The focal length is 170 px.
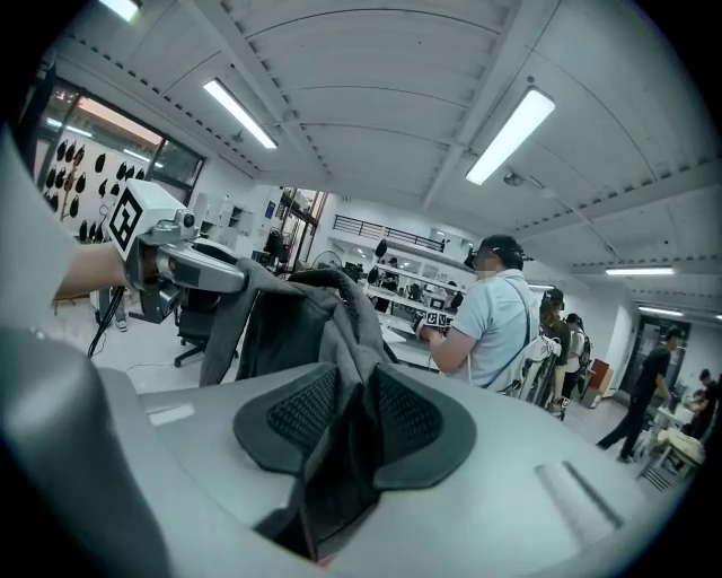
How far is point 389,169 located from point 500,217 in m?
2.133

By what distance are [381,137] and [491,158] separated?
4.236ft

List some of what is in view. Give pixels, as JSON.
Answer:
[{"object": "backpack fabric", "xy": [351, 364]}]

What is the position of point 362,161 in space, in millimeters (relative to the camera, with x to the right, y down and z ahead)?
(73, -1884, 2338)

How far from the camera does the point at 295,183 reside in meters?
3.225

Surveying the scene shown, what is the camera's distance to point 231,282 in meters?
0.140

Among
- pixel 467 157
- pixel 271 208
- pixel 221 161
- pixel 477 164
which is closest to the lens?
pixel 477 164

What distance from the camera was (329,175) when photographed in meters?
3.025

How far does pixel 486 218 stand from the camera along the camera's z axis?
8.706 ft

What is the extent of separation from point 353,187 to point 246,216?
228.8 cm

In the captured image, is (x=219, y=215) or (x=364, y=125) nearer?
(x=364, y=125)

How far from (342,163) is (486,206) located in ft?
8.263

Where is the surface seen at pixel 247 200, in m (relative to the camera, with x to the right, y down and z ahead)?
(-2.631, -1.946, 3.396)

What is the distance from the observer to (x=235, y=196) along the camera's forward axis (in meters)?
3.023

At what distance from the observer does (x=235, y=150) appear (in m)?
2.402

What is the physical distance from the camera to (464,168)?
68.20 inches

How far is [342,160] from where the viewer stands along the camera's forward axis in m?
2.422

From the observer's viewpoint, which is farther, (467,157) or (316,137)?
(316,137)
